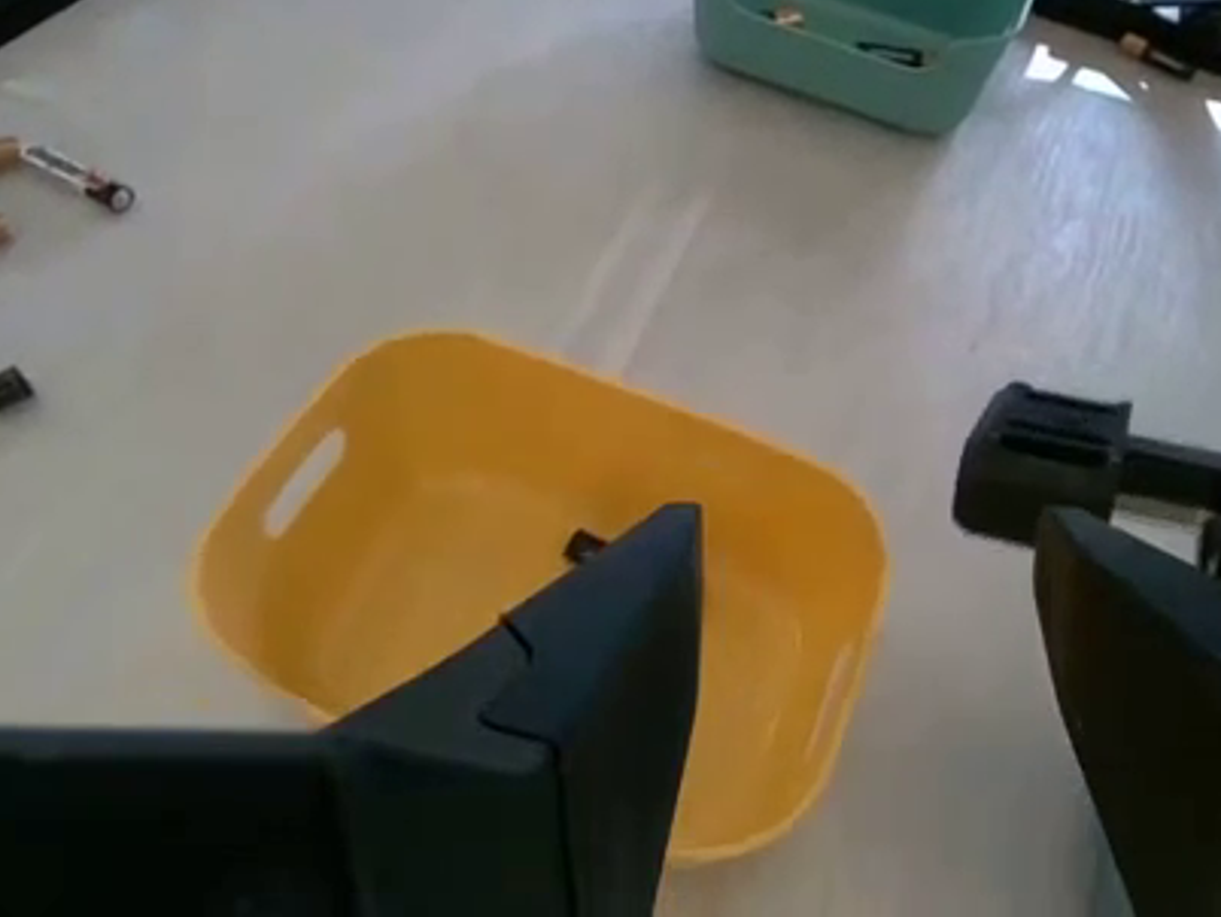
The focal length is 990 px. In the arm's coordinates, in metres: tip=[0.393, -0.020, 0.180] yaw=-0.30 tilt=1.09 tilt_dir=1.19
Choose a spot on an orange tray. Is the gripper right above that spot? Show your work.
Orange tray: at (381, 508)
Where the gripper would land: (704, 877)
Offset right in the picture ≈ -0.096 m
Offset up in the picture ≈ 0.106 m
Picture right, in the arm's axes = (cos(yaw), sin(yaw)) = (cos(-0.30), sin(-0.30)) = (0.955, -0.296)
Picture up, in the arm's axes = (-sin(yaw), cos(yaw)) = (0.296, 0.955)
Move = offset right × picture right + offset up × picture up = -0.096 × (0.955, -0.296) + 0.106 × (0.296, 0.955) = (-0.060, 0.130) m
Goal = tip + move = (0.393, -0.020) + (-0.060, 0.130) = (0.333, 0.110) m
Length of the move = √((-0.060)² + 0.130²) = 0.143 m
Lined up (within 0.02 m)? 0.143 ≥ 0.02, so no
